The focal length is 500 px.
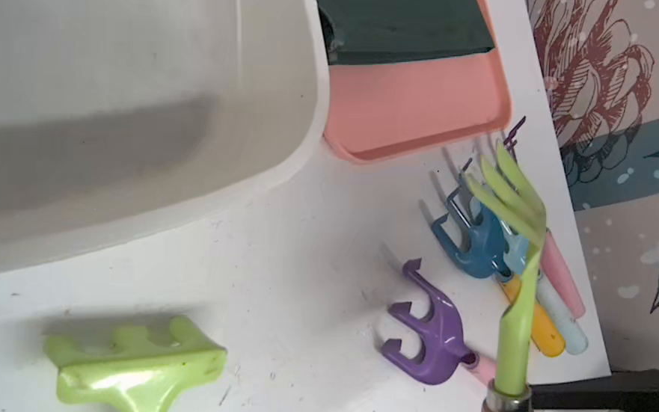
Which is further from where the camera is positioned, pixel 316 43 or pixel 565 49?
pixel 565 49

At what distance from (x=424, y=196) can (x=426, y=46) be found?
124 millimetres

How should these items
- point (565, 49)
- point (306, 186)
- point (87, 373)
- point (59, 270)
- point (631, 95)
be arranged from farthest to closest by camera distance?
1. point (565, 49)
2. point (631, 95)
3. point (306, 186)
4. point (59, 270)
5. point (87, 373)

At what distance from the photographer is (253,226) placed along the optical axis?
313 millimetres

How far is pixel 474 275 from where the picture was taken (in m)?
0.44

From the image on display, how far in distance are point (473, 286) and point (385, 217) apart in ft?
0.40

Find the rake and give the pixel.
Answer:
(533, 224)

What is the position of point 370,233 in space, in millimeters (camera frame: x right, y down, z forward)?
(32, 20, 377)

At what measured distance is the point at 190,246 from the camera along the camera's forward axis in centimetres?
28.5

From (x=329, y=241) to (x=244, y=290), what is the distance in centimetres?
7.3

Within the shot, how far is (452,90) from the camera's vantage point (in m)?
0.48

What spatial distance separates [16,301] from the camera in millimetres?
231

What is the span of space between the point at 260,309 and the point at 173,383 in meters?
0.08

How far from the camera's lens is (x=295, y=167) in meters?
0.24

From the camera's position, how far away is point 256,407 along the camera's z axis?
0.29 metres

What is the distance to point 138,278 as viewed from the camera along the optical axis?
26.4cm

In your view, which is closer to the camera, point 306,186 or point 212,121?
point 212,121

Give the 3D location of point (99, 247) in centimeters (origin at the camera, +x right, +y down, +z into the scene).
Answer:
(-7.9, 1.3, 17.9)
